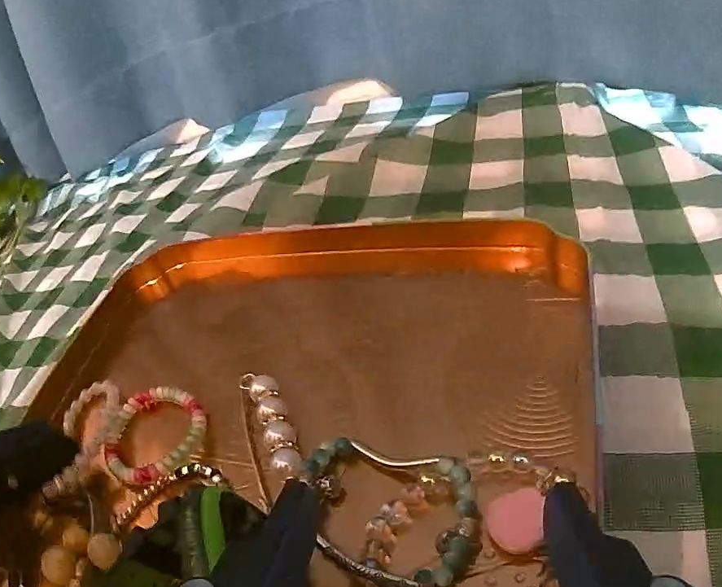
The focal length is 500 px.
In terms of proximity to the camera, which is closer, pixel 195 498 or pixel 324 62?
pixel 195 498

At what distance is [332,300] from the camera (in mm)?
227

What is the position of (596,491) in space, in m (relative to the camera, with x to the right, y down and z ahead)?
(0.061, 0.051, 0.113)

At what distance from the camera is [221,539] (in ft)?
0.336

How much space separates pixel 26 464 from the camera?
0.140m

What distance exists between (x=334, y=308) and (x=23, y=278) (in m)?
0.350

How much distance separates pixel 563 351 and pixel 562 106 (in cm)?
21.3

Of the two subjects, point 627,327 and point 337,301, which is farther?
point 337,301

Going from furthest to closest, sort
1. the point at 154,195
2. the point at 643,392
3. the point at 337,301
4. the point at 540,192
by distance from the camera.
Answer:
the point at 154,195, the point at 540,192, the point at 337,301, the point at 643,392

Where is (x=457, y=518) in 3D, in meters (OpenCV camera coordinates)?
(0.026, 0.062, 0.128)

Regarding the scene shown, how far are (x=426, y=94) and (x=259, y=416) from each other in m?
0.288

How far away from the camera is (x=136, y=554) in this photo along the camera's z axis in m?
0.106

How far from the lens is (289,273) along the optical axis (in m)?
0.253

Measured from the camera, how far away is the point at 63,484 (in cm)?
15.3

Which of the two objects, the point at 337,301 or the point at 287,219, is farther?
the point at 287,219

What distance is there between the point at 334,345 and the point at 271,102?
1.077 feet

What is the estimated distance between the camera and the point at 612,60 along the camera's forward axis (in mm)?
289

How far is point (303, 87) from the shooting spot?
0.449 m

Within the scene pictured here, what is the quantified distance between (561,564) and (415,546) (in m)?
0.049

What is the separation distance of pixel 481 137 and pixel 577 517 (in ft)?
0.897

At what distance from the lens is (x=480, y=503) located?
0.129 metres

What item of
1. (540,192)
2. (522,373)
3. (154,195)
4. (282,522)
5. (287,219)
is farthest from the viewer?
(154,195)

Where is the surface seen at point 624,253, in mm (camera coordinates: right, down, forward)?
(115, -20, 198)
